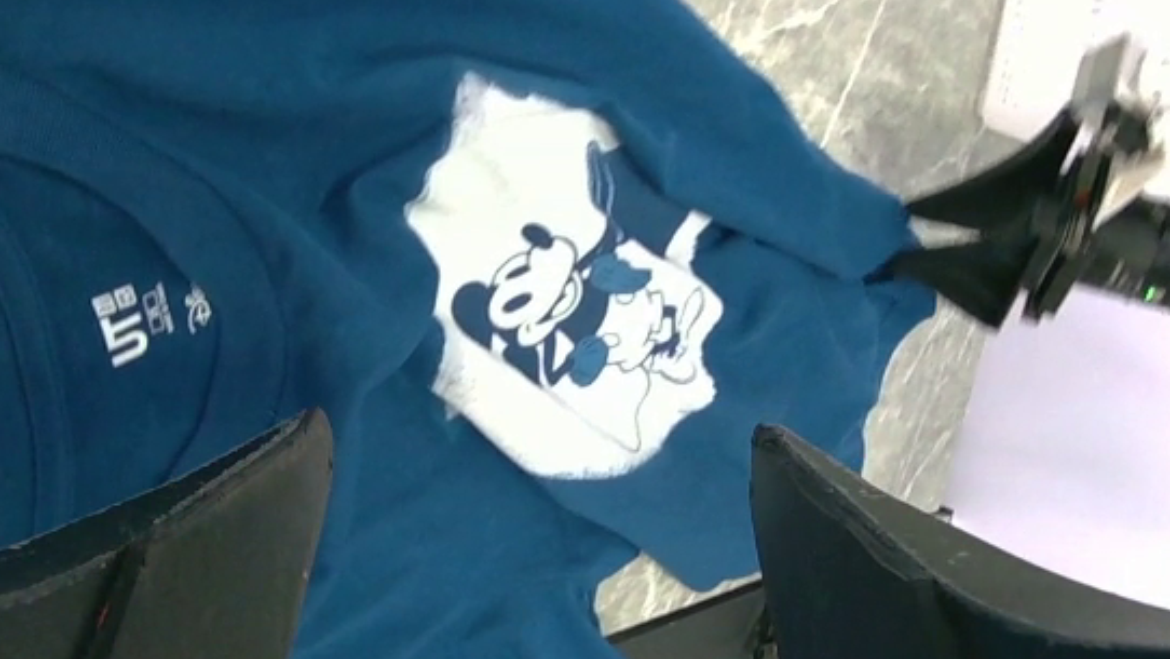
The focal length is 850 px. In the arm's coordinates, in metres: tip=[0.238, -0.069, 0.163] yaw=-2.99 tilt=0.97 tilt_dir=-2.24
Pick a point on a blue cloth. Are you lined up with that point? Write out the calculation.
Blue cloth: at (283, 115)
Where the gripper would land if lowered vertically: (183, 296)
Gap right in the picture ≈ 0.033 m
Gap up in the picture ≈ 0.051 m
Picture right, in the arm's axes = (cos(yaw), sin(yaw)) = (cos(-2.99), sin(-2.99)) = (-0.989, -0.151)
Picture up, in the arm's axes = (-sin(yaw), cos(yaw)) = (0.151, -0.989)
Move = gap right * picture right + gap up * picture up = 0.033 * (-0.989, -0.151) + 0.051 * (0.151, -0.989) = (-0.025, -0.055) m
New position = tip + move = (0.238, -0.069) + (-0.025, -0.055) = (0.213, -0.124) m
Distance to move = sqrt((-0.025)^2 + (-0.055)^2) = 0.060 m
Lined up (within 0.02 m)? 0.060 >= 0.02, so no
